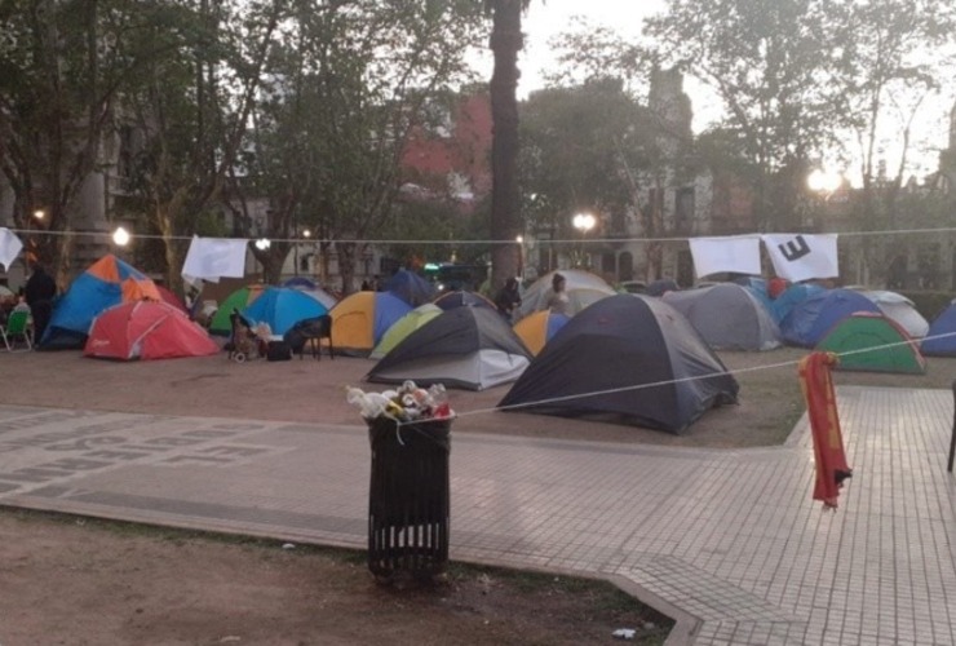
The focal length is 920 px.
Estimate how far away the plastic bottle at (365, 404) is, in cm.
535.9
